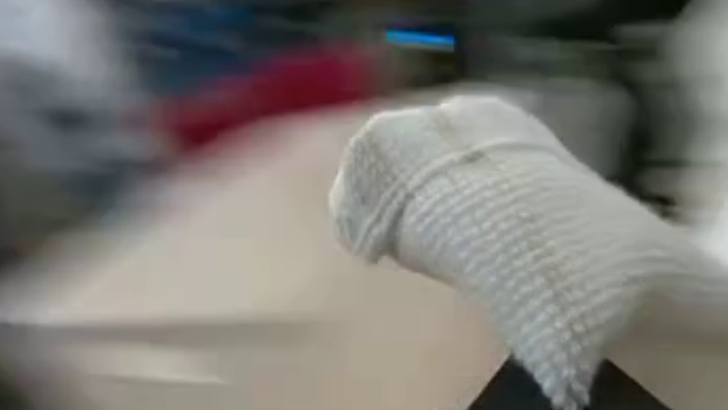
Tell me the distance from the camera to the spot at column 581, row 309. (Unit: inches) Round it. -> Roughly 4 inches.
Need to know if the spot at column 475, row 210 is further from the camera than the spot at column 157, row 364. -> No.
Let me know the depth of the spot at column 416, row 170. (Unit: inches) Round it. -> Somewhere near 4 inches.
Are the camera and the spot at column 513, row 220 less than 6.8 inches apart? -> Yes.
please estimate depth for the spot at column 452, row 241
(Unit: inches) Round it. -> 4 inches.
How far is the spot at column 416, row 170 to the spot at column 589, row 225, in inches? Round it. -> About 1 inch apart.
